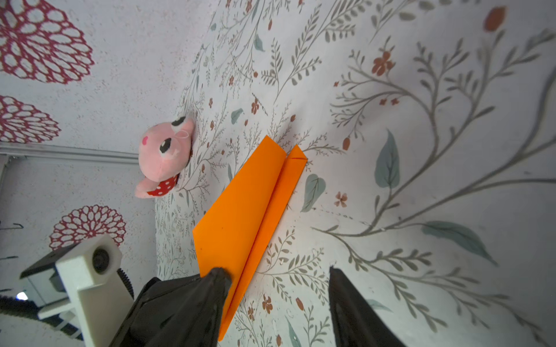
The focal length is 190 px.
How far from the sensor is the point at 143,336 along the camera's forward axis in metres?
0.16

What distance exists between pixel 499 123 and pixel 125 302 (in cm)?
30.0

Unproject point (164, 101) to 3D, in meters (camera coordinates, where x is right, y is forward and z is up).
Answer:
(-0.321, 0.556, 0.179)

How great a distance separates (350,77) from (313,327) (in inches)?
7.15

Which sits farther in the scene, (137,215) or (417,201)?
(137,215)

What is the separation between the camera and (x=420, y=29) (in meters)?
0.11

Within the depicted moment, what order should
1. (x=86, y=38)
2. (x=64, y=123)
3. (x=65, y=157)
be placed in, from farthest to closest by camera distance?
(x=65, y=157) > (x=64, y=123) > (x=86, y=38)

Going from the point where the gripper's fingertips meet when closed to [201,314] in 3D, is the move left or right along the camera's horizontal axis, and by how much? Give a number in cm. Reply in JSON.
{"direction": "left", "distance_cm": 2.5}

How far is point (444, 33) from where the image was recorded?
10.1 cm

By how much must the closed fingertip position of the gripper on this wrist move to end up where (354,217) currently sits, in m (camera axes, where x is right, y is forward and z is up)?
(0.054, 0.039, 0.019)

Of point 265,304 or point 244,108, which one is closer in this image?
point 265,304

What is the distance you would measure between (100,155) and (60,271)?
70.1cm

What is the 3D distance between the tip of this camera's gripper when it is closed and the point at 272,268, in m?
0.11

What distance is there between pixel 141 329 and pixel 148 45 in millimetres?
483

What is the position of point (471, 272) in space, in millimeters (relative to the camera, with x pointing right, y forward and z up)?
(90, 90, -45)

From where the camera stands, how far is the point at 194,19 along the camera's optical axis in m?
0.40

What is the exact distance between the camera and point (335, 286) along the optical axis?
8.4 centimetres

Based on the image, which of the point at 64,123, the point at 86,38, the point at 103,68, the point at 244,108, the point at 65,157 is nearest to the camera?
the point at 244,108

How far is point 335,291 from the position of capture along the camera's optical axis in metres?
0.08

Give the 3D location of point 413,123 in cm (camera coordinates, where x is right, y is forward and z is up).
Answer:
(7.7, 10.9, 2.4)

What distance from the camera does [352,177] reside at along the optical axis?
0.445 feet

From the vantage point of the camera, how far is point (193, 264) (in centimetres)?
36.5

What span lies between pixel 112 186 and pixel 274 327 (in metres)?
0.76

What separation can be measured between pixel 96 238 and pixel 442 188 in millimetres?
251

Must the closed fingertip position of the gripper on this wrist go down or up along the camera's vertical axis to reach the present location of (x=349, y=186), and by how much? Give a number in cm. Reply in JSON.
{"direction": "up", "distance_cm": 3.9}

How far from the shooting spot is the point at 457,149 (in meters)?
0.10

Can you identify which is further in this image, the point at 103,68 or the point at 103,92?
the point at 103,92
